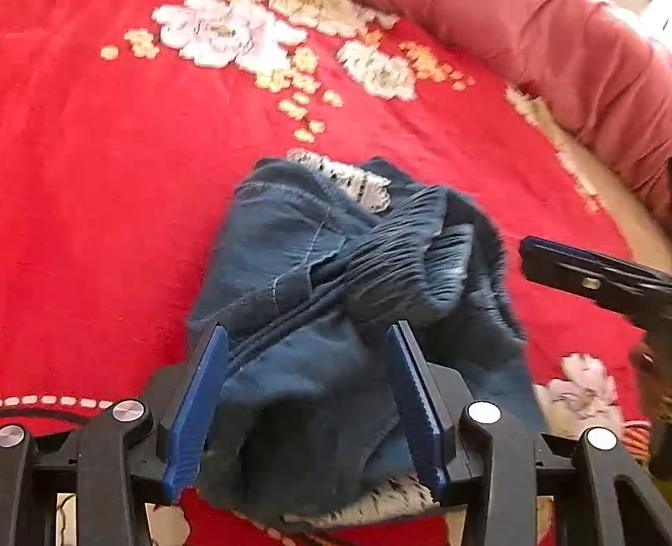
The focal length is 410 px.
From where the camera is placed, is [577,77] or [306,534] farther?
[577,77]

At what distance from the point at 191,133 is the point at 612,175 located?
2.646 feet

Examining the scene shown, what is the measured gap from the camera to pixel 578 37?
0.579m

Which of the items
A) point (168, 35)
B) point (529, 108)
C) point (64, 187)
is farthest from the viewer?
point (529, 108)

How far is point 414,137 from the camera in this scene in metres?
0.393

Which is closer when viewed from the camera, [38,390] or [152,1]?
[38,390]

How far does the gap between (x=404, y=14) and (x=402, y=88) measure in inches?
9.11

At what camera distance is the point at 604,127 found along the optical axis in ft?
2.140

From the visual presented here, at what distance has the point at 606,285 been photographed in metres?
0.171

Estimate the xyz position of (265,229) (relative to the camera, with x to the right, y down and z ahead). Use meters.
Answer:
(-0.035, -0.021, 0.200)

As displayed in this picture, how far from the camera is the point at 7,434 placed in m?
0.060

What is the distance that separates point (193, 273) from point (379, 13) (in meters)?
0.541

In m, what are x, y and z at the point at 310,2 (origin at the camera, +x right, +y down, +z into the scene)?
(-0.029, -0.361, 0.468)

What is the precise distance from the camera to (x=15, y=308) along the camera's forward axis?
15.1 cm

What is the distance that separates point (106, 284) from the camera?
0.181m

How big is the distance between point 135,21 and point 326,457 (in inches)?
15.75

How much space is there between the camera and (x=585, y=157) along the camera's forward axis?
0.656m

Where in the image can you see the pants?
[345,289]
